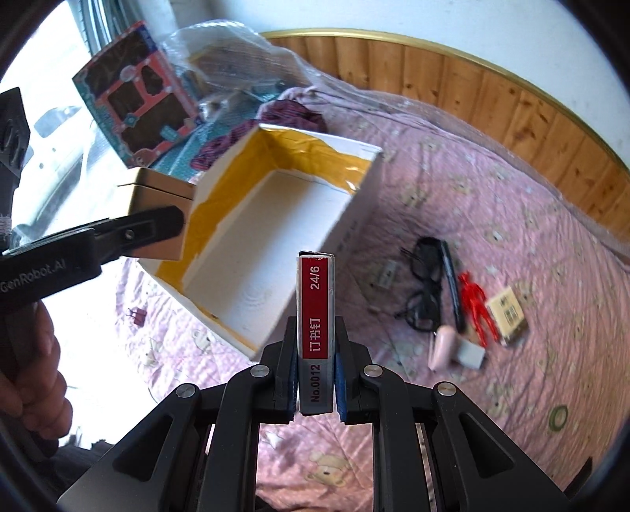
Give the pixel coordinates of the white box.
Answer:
(334, 221)

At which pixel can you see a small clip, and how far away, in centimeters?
(137, 316), 36.5 centimeters

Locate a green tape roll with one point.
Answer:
(557, 418)

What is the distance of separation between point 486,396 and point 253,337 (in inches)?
13.84

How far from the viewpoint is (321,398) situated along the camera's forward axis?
0.09 metres

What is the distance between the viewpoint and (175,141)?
1.959 ft

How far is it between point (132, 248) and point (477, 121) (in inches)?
25.40

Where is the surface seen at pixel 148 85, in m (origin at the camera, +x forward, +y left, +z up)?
(0.457, 0.491, 0.526)

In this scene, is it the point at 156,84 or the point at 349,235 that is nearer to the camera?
the point at 349,235

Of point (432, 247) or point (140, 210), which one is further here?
point (432, 247)

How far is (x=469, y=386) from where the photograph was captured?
0.823ft

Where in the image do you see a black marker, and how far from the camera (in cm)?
[451,284], 30.5 cm

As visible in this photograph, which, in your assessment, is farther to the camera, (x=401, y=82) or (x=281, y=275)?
(x=401, y=82)

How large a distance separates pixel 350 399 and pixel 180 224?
0.12 meters

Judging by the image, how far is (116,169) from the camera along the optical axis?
0.64 m

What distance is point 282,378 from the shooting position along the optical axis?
0.08 meters

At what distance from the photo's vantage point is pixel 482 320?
288 millimetres

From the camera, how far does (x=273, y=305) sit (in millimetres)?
347

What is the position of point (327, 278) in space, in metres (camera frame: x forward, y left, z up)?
(0.094, -0.006, -0.007)

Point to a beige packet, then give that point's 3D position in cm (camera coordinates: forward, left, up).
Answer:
[508,316], at (26.1, -28.5, -8.0)

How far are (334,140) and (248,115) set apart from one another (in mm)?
447

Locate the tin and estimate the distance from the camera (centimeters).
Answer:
[155, 193], 11.2 centimeters

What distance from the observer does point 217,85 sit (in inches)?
23.64
